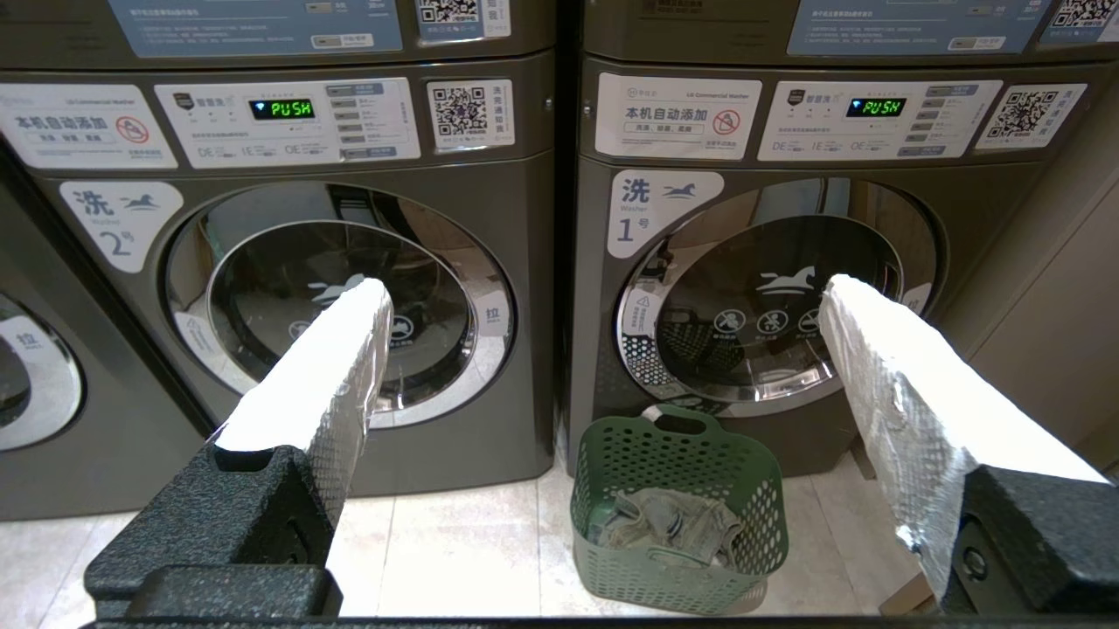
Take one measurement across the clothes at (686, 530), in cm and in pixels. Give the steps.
Actual span ≈ 26.1 cm
Opposite edges: (610, 512), (731, 541)
Span in the image = √((731 - 610)² + (541 - 512)²) = 124 px
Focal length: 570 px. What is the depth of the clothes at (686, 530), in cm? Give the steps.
Distance from the camera = focal length · actual span / span in the image = 570 · 26.1 / 124 = 120.0 cm
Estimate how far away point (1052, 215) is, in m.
0.853
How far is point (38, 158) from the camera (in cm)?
68.4
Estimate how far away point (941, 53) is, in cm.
64.2
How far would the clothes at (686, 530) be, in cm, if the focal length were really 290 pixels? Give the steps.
Distance from the camera = focal length · actual span / span in the image = 290 · 26.1 / 124 = 61.0 cm
